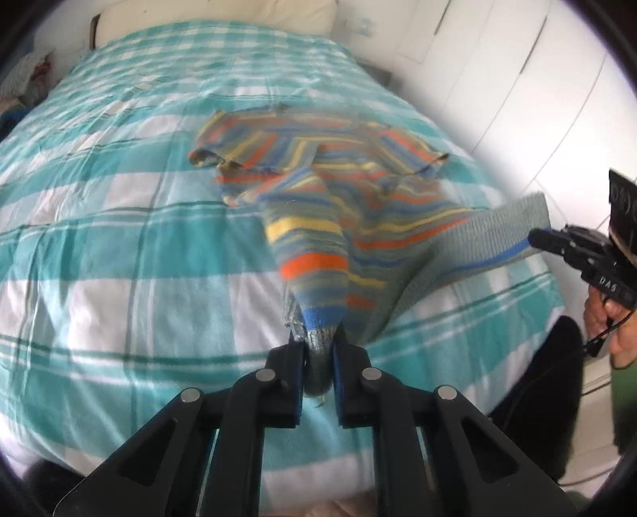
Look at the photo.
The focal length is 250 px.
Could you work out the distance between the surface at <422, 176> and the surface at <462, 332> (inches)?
roughly 11.3 inches
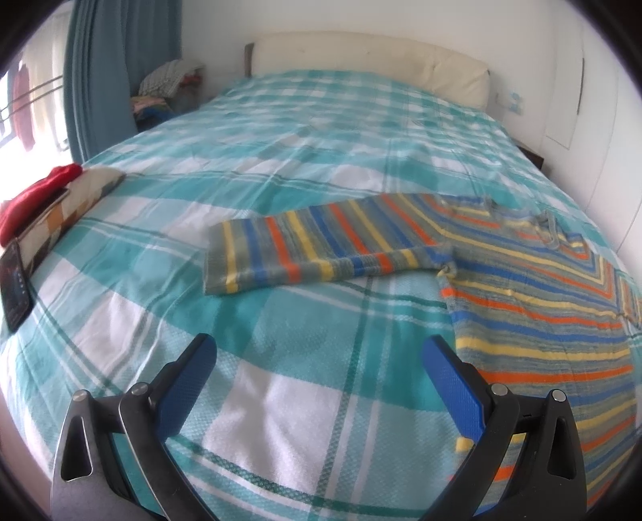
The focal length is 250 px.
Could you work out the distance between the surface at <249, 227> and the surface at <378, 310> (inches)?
roughly 6.6 inches
